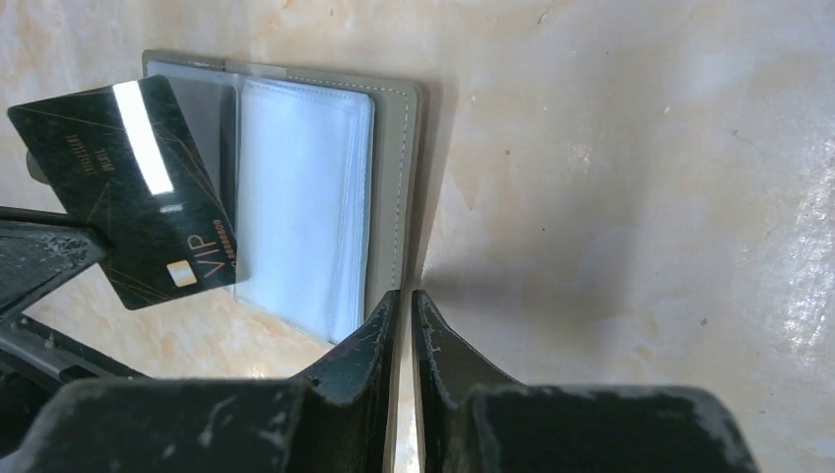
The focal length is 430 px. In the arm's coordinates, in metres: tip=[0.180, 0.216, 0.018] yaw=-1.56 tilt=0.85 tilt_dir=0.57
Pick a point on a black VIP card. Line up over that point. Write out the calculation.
Black VIP card: pixel (105, 137)
Where the gripper would land: (417, 292)
Error right in the image: about -0.104 m
Error up in the image: about 0.054 m
Image right, in the arm's axes = (cos(yaw), sin(yaw)) = (cos(-1.56), sin(-1.56)) = (0.011, -1.000)
Image up, in the arm's axes = (-sin(yaw), cos(yaw)) = (1.000, 0.011)
Move = error right * image right + error up * image up = -0.104 * (0.011, -1.000) + 0.054 * (1.000, 0.011) = (0.053, 0.105) m
Goal = tip + move = (0.180, 0.216) + (0.053, 0.105) = (0.233, 0.321) m
Length of the move = sqrt(0.053^2 + 0.105^2) = 0.118 m
Already lined up (within 0.02 m)? 0.118 >= 0.02, so no
